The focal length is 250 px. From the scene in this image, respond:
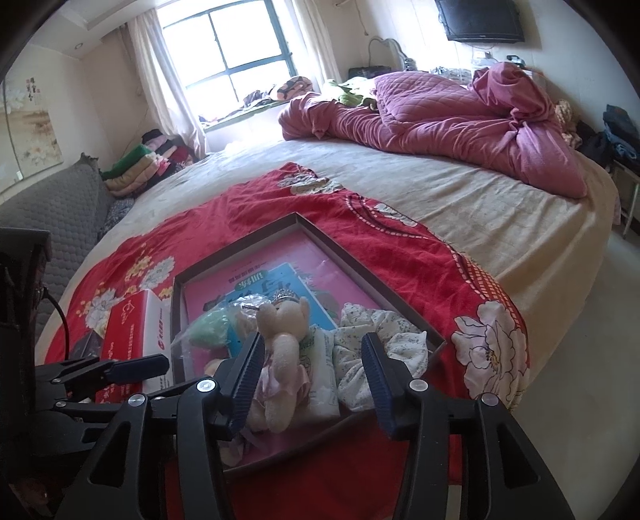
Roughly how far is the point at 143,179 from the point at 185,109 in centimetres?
106.3

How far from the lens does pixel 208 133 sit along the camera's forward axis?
7.708ft

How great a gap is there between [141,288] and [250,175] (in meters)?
0.537

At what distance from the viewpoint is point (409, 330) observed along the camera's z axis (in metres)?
0.197

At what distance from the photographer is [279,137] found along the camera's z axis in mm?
1272

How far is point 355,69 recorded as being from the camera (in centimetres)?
238.4

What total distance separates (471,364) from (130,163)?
7.350ft

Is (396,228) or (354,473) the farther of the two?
(396,228)

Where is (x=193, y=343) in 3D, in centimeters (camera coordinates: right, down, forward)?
(-12.8, 7.2, 23.0)

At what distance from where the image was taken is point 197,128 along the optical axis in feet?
6.791

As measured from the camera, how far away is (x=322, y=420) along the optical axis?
0.154 metres

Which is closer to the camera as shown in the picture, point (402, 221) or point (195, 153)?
point (402, 221)

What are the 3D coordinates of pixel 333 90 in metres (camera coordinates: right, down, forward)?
(0.086, -0.854, 0.918)

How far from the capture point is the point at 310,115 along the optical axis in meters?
0.874

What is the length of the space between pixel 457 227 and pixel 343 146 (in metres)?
0.608

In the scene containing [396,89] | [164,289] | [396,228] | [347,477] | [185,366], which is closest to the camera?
[347,477]

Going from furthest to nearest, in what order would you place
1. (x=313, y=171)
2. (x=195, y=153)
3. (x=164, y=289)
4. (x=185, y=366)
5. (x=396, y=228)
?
(x=195, y=153), (x=313, y=171), (x=164, y=289), (x=396, y=228), (x=185, y=366)

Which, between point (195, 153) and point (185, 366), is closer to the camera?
point (185, 366)

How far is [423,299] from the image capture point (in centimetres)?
24.0

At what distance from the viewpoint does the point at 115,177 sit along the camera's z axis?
139.3 cm

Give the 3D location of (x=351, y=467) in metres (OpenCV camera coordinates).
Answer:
(0.028, 0.146, 0.143)

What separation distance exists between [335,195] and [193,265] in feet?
0.891

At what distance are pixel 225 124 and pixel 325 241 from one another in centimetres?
287.8
